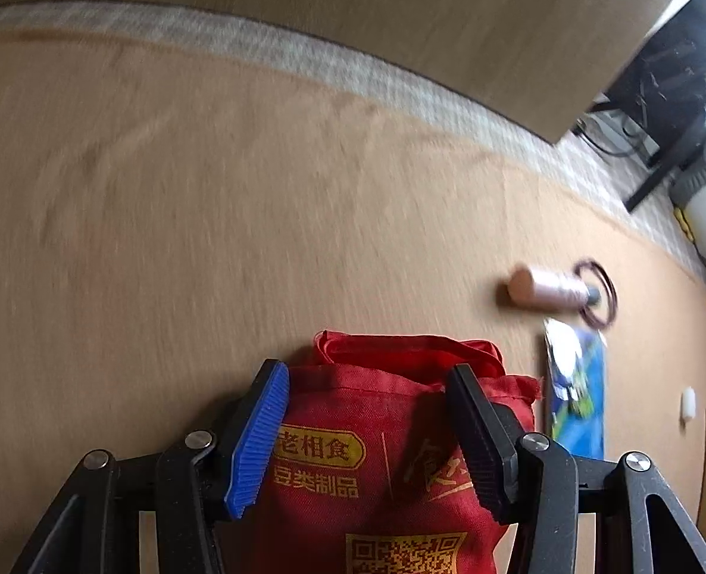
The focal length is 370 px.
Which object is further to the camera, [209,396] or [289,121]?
[289,121]

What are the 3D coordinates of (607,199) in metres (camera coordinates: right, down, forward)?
(0.235, -0.079, 0.272)

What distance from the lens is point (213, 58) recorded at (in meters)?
0.169

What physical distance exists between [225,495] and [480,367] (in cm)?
10.0

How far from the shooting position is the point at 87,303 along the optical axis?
4.38 inches

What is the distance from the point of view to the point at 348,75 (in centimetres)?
20.1

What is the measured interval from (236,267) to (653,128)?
0.529 m

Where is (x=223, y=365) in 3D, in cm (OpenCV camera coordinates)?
(-4.6, 2.8, 12.4)

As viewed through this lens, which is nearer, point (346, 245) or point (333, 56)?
point (346, 245)

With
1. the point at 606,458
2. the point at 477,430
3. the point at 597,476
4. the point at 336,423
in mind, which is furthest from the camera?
the point at 606,458

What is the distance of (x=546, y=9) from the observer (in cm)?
16.7

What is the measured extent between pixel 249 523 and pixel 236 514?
5.6 cm

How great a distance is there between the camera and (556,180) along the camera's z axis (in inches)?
9.61

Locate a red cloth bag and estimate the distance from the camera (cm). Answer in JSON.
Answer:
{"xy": [383, 510], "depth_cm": 9.0}

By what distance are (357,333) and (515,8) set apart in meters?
0.229

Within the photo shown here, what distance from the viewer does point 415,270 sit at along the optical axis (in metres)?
0.166

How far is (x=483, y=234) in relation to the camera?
0.189m

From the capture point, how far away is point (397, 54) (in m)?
0.215
